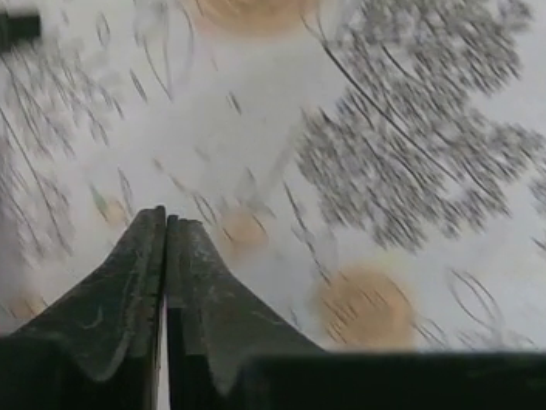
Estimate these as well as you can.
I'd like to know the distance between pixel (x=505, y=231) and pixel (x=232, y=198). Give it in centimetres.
~7.4 cm
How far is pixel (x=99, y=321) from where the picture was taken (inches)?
~3.3 in
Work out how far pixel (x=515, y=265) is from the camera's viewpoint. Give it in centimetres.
~18.8 cm
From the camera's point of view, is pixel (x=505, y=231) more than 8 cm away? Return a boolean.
true
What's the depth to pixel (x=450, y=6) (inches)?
~6.4 in
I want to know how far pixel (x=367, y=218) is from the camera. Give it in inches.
~7.5 in
